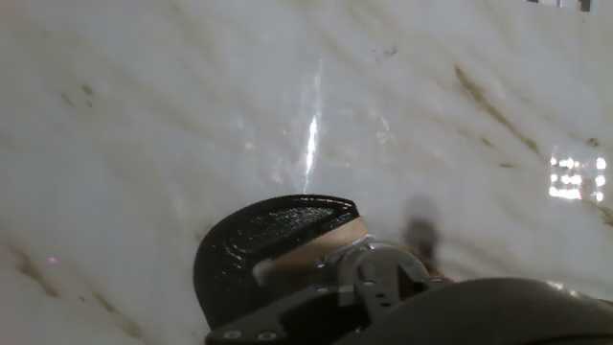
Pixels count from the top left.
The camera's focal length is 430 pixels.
Camera distance of pixel column 318, row 225?
A: 33 centimeters
B: 16 centimeters

A

Report the point-to-point distance between pixel column 211, row 322 and pixel column 318, row 225.
A: 11 centimeters
B: 5 centimeters

A

Camera-to-pixel column 129, row 328 range?
A: 103 centimeters
B: 71 centimeters
C: 49 centimeters
D: 34 centimeters

D

